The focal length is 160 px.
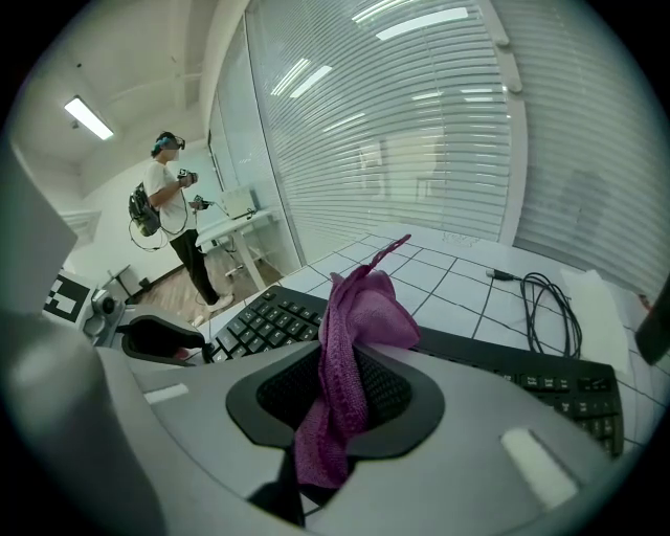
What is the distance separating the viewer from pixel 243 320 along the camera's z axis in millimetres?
177

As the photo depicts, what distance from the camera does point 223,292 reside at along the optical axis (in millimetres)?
1637

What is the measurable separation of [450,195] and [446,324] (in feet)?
1.122

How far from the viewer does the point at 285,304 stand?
0.187m

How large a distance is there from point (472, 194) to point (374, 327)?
1.322ft

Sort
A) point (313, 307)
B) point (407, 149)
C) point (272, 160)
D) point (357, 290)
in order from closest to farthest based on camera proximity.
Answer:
1. point (357, 290)
2. point (313, 307)
3. point (407, 149)
4. point (272, 160)

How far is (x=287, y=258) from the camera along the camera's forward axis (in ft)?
4.474

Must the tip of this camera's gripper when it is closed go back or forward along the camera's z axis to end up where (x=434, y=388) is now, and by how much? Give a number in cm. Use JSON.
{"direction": "back", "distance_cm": 6.0}

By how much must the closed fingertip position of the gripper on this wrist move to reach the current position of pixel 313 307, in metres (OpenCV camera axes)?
(-0.018, -0.005, 0.068)

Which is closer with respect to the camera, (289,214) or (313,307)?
(313,307)

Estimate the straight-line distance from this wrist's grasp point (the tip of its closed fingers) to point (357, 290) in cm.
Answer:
4.4

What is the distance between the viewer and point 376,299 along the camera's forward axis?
4.56 inches

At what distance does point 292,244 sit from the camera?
1.133 m

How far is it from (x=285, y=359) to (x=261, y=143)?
1.242 metres

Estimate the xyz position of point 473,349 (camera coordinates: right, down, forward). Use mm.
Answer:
(112, 68, 95)

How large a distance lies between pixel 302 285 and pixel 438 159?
0.426 meters

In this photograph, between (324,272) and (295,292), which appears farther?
(324,272)

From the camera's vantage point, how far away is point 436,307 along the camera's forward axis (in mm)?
170

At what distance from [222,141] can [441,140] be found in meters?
2.565

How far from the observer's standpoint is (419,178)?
0.364 meters

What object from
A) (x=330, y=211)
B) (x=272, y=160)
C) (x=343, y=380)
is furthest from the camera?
(x=272, y=160)

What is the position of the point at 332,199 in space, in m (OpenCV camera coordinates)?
(-0.014, -0.287, 0.659)

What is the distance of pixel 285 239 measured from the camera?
3.922ft

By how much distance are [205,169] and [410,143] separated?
4278 millimetres

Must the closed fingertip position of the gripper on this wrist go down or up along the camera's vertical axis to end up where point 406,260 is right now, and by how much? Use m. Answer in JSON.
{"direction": "up", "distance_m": 0.062}

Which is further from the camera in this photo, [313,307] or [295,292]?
[295,292]

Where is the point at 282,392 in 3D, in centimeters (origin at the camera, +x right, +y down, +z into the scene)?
(-2.7, 6.3, 6.4)
